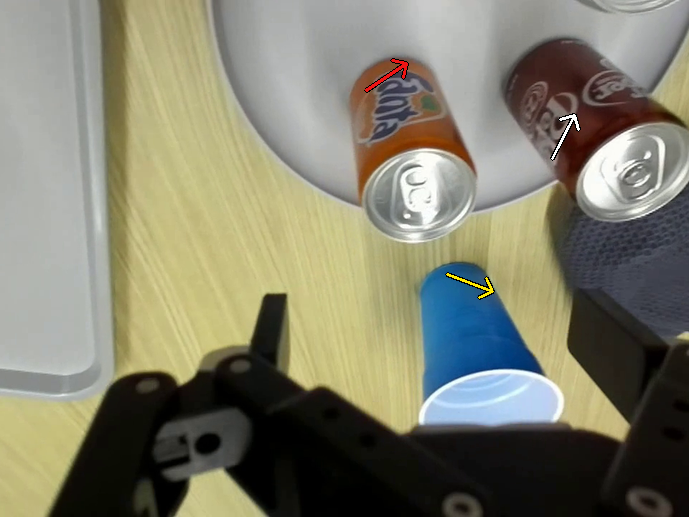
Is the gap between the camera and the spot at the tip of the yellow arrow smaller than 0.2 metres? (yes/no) no
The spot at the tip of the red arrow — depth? about 0.300 metres
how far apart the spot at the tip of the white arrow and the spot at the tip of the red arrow about 0.098 metres
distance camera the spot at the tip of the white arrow about 0.255 metres
